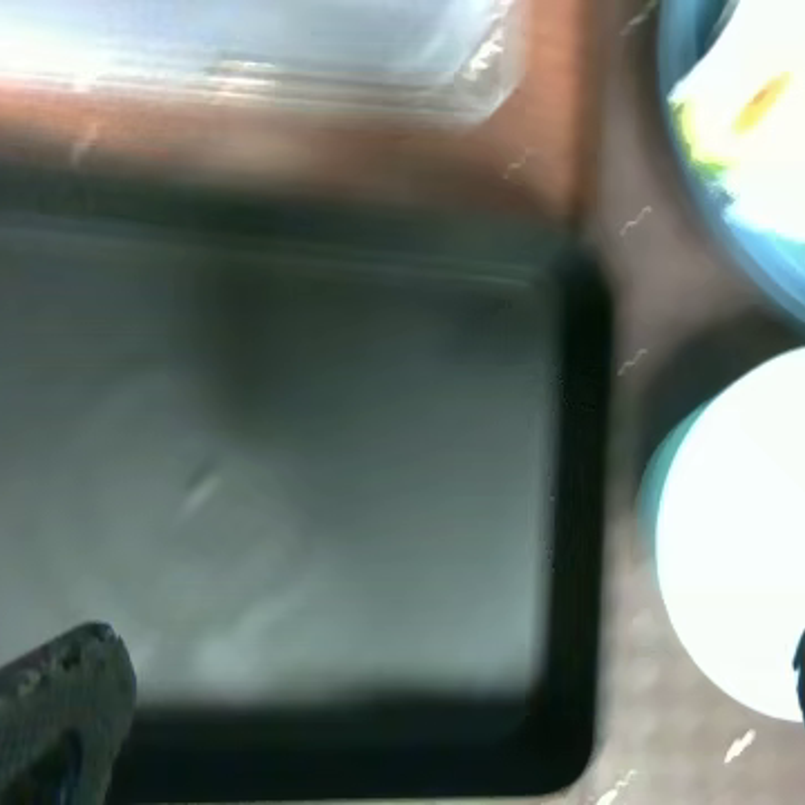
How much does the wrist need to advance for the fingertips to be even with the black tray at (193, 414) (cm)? 15.0 centimeters
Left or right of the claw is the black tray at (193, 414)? left
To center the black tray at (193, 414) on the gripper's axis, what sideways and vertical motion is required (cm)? left: 9.1 centimeters / down: 4.0 centimeters
